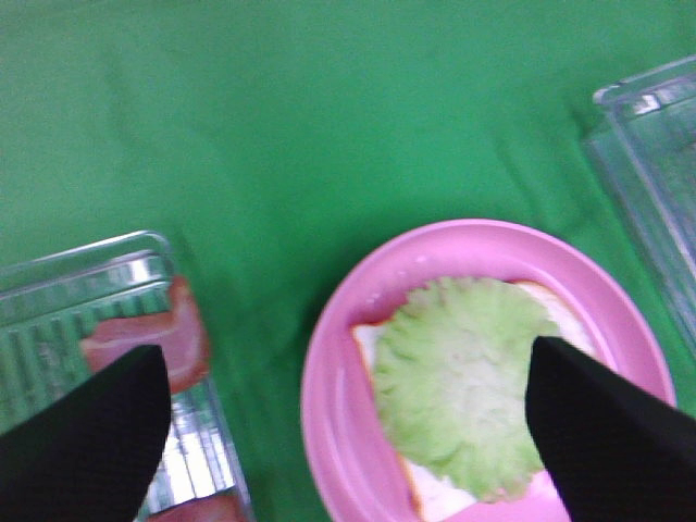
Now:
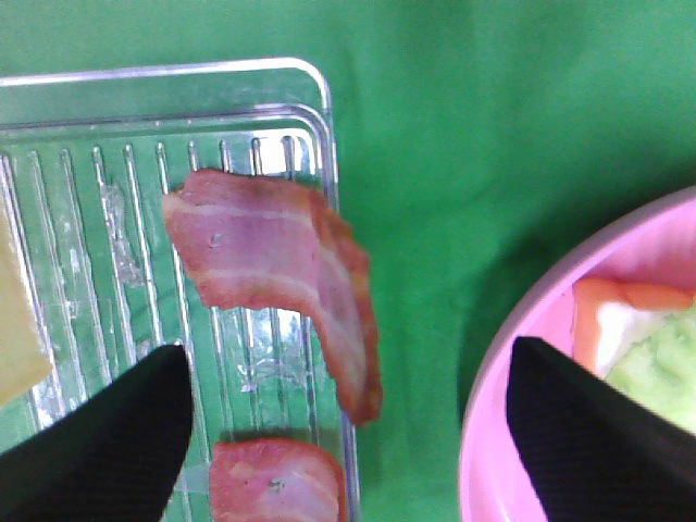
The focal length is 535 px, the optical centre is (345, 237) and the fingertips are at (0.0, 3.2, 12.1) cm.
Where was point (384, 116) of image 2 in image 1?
[211, 264]
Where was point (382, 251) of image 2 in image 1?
[230, 344]
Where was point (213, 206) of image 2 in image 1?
[115, 340]
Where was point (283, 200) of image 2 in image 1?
[160, 324]
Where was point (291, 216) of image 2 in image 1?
[167, 332]
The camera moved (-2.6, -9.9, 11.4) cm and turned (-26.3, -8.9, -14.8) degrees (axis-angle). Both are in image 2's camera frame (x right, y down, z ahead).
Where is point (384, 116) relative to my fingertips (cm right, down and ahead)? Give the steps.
Same point in image 1: (211, 264)
Lens distortion: small
With the camera's turn undone = (211, 264) rotated by (26.3, 8.9, 14.8) degrees = (319, -18)
Parallax in y = -18 − 116 = -134 px
Pixels from centre = -18 − 237 = -255 px
Depth = (focal length × move down − pixels from centre × move ahead) / parallax = (535 × (-9.9) − (-255) × 11.4) / (-134) = (-5296.5 − (-2907)) / (-134) = -2389.5 / (-134) = 17.8 cm
Right of the camera = (x − centre x) × depth / focal length = (384 − 345) × 17.8 / 535 = 1.3 cm
Down from the camera = (y − centre y) × depth / focal length = (116 − 237) × 17.8 / 535 = -4.0 cm
From the fingertips = (right, down, depth) − fingertips = (1.3, -4.0, 17.8) − (0.0, 3.2, 12.1) = (1.3, -7.2, 5.7) cm
Is that point where the fingertips would close? no
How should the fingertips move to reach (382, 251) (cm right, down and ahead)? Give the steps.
Same point in image 1: (230, 344)
Lens distortion: small
With the camera's turn undone = (230, 344) rotated by (26.3, 8.9, 14.8) degrees = (322, 74)
Parallax in y = 74 − 251 = -177 px
Pixels from centre = 74 − 237 = -163 px
Depth = (focal length × move down − pixels from centre × move ahead) / parallax = (535 × (-9.9) − (-163) × 11.4) / (-177) = (-5296.5 − (-1858.2)) / (-177) = -3438.3 / (-177) = 19.4 cm
Right of the camera = (x − centre x) × depth / focal length = (382 − 345) × 19.4 / 535 = 1.3 cm
Down from the camera = (y − centre y) × depth / focal length = (251 − 237) × 19.4 / 535 = 0.5 cm
From the fingertips = (right, down, depth) − fingertips = (1.3, 0.5, 19.4) − (0.0, 3.2, 12.1) = (1.3, -2.7, 7.3) cm
Is that point where the fingertips would close? no
